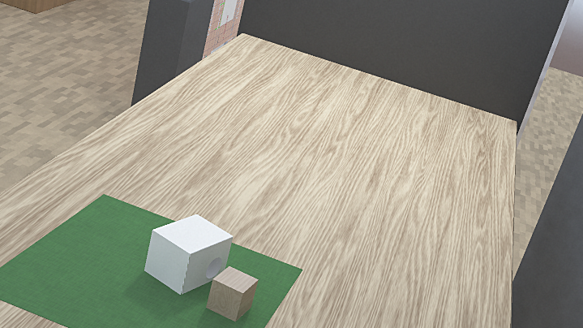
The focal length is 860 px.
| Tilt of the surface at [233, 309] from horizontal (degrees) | 90 |
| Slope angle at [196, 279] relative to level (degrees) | 90 |
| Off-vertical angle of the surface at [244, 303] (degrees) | 1 |
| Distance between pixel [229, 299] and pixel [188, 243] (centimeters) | 7.7 |
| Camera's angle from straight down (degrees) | 67 |
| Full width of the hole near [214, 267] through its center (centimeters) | 2.7 |
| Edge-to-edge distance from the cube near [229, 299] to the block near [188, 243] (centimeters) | 2.4 |
